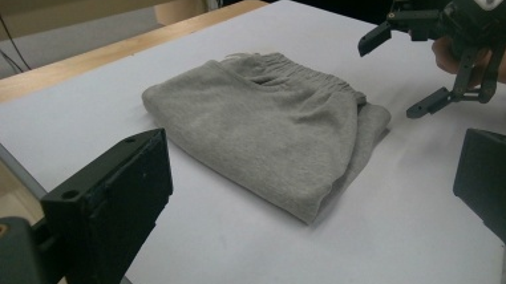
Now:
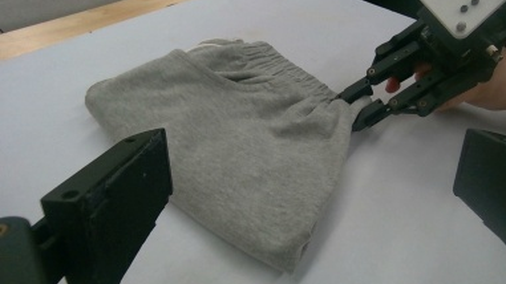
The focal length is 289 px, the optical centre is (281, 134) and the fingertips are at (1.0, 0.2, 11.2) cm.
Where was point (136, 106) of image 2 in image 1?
[183, 101]
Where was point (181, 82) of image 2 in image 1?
[216, 85]
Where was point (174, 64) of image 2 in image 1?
[210, 71]
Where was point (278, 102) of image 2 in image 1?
[294, 97]
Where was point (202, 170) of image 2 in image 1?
[241, 144]
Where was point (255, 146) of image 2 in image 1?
[280, 128]
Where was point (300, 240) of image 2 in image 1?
[323, 191]
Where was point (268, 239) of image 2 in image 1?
[296, 190]
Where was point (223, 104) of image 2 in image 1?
[250, 100]
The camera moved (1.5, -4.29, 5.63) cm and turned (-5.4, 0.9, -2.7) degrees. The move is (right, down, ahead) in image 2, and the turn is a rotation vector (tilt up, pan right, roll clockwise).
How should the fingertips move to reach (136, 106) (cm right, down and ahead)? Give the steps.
In image 1: (183, 101)
Lens distortion: small
Corrected for the turn = (183, 101) rotated by (5.4, -0.9, 2.7) degrees = (179, 68)
Disparity in x = 179 − 136 = 43 px
Pixels from centre = 179 − 281 = -102 px
Depth = (focal length × move right − pixels from centre × move ahead) ÷ disparity = (289 × 1.5 − (-102) × 5.63) ÷ 43 = (433.5 − (-574.26)) ÷ 43 = 1007.76 ÷ 43 = 23.4 cm
Right of the camera = (x − centre x) × depth ÷ focal length = (136 − 281) × 23.4 ÷ 289 = -11.7 cm
Down from the camera = (y − centre y) × depth ÷ focal length = (106 − 134) × 23.4 ÷ 289 = -2.3 cm
Offset = (right, down, depth) − fingertips = (-11.7, -2.3, 23.4) − (1.0, 0.2, 11.2) = (-12.7, -2.5, 12.2) cm
Would the fingertips close on that exact spot? no
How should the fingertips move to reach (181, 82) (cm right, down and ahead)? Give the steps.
In image 1: (216, 85)
Lens distortion: small
Corrected for the turn = (216, 85) rotated by (5.4, -0.9, 2.7) degrees = (213, 53)
Disparity in x = 213 − 181 = 32 px
Pixels from centre = 213 − 281 = -68 px
Depth = (focal length × move right − pixels from centre × move ahead) ÷ disparity = (289 × 1.5 − (-68) × 5.63) ÷ 32 = (433.5 − (-382.84)) ÷ 32 = 816.34 ÷ 32 = 25.5 cm
Right of the camera = (x − centre x) × depth ÷ focal length = (181 − 281) × 25.5 ÷ 289 = -8.8 cm
Down from the camera = (y − centre y) × depth ÷ focal length = (82 − 134) × 25.5 ÷ 289 = -4.6 cm
Offset = (right, down, depth) − fingertips = (-8.8, -4.6, 25.5) − (1.0, 0.2, 11.2) = (-9.8, -4.8, 14.3) cm
Would the fingertips close on that exact spot? no
